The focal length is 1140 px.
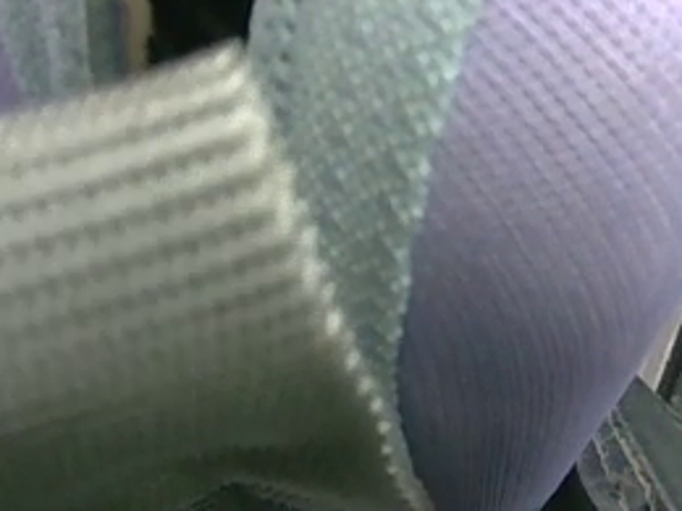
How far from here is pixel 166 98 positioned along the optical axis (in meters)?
0.06

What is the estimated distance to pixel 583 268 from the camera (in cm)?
6.8

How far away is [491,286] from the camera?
0.223 ft

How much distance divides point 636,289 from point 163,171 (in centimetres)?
3.1

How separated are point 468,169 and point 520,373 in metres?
0.01

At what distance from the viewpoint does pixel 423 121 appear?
0.209 ft

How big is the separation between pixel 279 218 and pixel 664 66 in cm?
2.5

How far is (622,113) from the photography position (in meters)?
0.07

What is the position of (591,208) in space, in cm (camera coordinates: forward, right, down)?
(6.7, 1.5, -0.3)

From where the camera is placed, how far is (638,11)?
0.06 meters

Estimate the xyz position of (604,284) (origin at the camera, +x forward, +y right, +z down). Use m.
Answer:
(0.070, 0.016, 0.002)

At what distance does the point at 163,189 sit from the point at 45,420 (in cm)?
1.4

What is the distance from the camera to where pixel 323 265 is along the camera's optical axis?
0.216 feet

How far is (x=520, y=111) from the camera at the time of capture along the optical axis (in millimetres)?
64

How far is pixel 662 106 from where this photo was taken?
66 millimetres

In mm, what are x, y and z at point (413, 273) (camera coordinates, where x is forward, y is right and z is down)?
(67, 4, 1)
